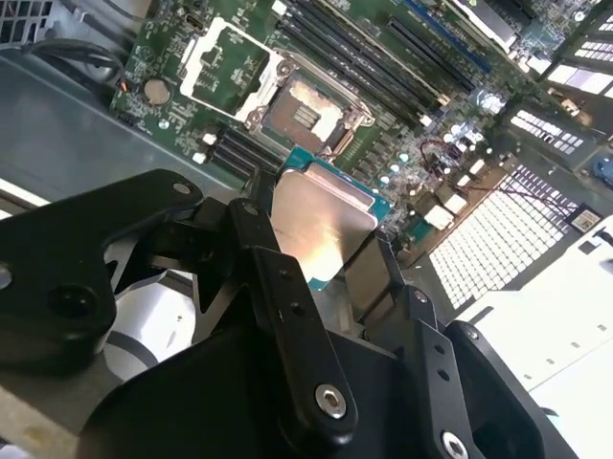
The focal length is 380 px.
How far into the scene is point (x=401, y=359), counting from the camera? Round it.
4 in from the camera.
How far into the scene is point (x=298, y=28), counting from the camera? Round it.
11 in from the camera.
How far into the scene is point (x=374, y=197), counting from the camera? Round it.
6 in from the camera.
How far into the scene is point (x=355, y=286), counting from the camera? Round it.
6 in from the camera.
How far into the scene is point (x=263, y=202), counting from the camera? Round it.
5 in from the camera.
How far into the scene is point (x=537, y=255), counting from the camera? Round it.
10 in from the camera.
